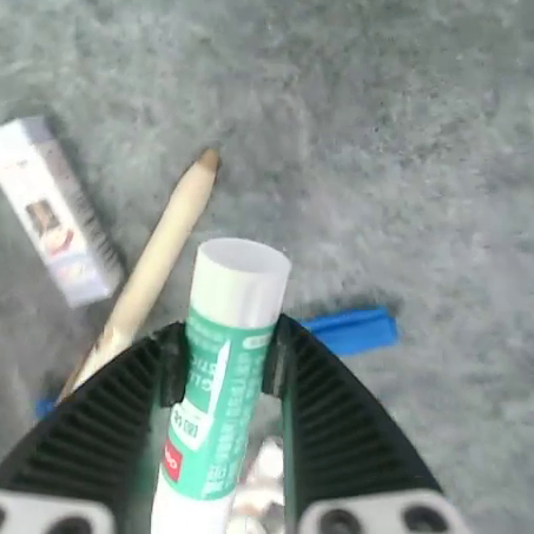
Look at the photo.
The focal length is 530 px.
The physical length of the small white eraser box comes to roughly 61 mm.
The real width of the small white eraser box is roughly 21 mm.
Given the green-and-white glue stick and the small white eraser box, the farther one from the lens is the small white eraser box.
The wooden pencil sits 181 mm from the camera.
